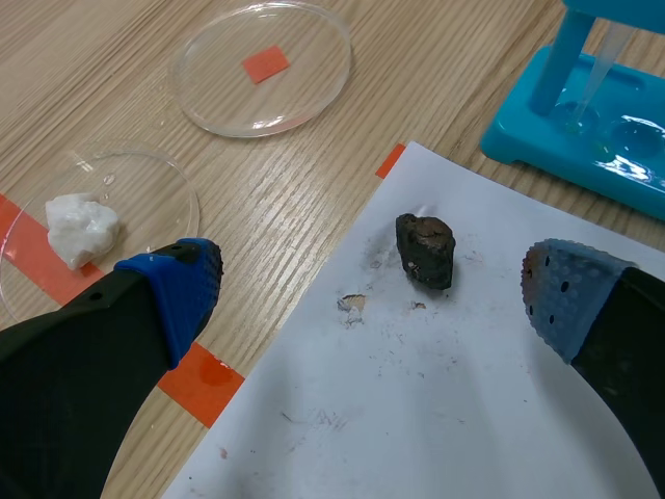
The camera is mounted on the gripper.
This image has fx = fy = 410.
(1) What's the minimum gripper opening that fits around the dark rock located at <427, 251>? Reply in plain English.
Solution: 1.9 centimetres
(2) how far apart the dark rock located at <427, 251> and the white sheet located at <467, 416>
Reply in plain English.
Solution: approx 5.4 centimetres
